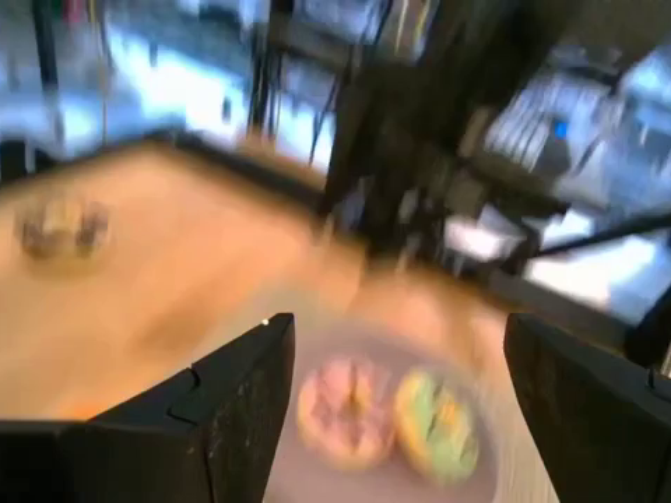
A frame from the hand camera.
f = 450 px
the surface at <441, 277> or the surface at <663, 25> in front	surface at <663, 25>
the surface at <491, 317> depth (from camera) (mm)	584
the surface at <520, 438> depth value (mm)	83
the surface at <663, 25> to the surface at <520, 438> straight line (mm)	209
measured distance the surface at <533, 291> to the surface at <491, 317> (mm)	107
nearest to cam (the surface at <99, 338>|the surface at <533, 291>)	surface at <99, 338>
